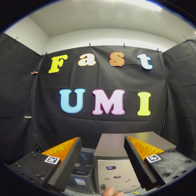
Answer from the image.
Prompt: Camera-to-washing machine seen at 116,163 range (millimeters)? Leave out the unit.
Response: 131

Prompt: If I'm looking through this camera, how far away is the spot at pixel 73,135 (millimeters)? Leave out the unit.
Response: 424

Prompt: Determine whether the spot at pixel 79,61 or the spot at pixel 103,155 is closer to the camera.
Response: spot at pixel 103,155

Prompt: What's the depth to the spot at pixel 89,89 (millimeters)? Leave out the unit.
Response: 453

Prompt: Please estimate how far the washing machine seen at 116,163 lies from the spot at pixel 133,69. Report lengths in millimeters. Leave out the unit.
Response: 480

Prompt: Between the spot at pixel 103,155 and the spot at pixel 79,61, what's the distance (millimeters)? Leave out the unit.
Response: 533

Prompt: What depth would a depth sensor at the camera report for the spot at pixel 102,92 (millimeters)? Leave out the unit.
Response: 440

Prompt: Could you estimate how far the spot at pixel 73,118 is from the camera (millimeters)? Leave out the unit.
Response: 439

